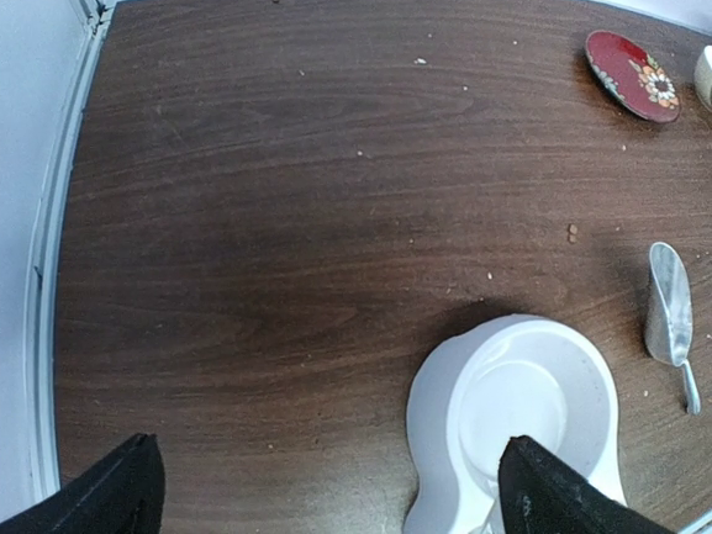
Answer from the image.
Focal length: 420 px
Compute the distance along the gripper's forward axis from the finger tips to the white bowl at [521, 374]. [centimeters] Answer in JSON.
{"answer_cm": 15.8}

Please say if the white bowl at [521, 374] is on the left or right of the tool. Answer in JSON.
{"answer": "right"}

